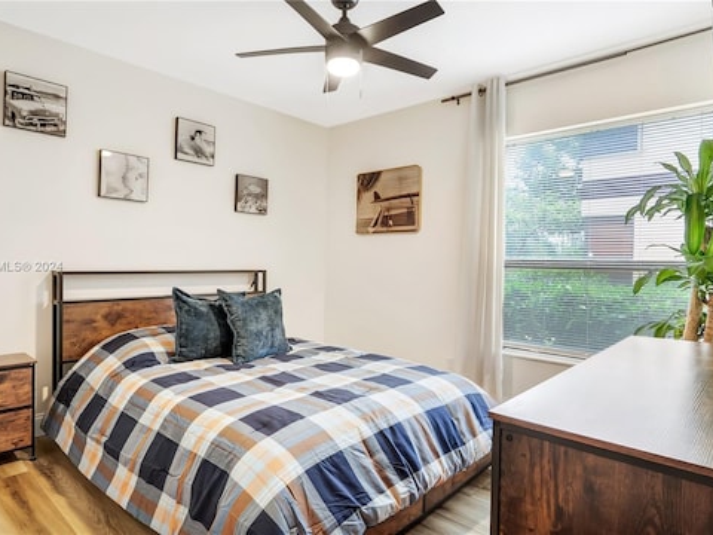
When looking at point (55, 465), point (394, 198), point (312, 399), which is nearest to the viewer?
point (312, 399)

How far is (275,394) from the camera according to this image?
7.28 feet

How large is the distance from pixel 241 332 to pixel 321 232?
6.85 ft

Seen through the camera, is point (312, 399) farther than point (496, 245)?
No

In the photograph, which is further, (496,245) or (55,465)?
(496,245)

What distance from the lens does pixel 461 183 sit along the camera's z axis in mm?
3803

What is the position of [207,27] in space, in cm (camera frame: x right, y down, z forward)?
(-91, -146, 280)

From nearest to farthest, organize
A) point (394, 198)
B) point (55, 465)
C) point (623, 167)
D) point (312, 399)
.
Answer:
point (312, 399)
point (55, 465)
point (623, 167)
point (394, 198)

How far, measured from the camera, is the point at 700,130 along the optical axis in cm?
281

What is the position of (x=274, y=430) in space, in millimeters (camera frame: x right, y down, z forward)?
(-325, 639, 1807)

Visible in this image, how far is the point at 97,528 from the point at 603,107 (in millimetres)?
3739

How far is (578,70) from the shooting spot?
322cm

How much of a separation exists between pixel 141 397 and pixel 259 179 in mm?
2389

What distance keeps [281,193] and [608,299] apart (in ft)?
9.43

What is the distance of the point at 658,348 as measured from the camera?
69.2 inches

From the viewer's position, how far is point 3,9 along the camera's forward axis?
2.63 m

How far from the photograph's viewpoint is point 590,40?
292 cm

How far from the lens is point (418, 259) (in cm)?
409

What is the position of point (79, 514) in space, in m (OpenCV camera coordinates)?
(-1.29, 1.15, 2.13)

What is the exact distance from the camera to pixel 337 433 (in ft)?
6.15

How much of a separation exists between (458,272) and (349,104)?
1.76 meters

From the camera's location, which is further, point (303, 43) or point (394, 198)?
point (394, 198)

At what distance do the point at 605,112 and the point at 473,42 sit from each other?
101cm
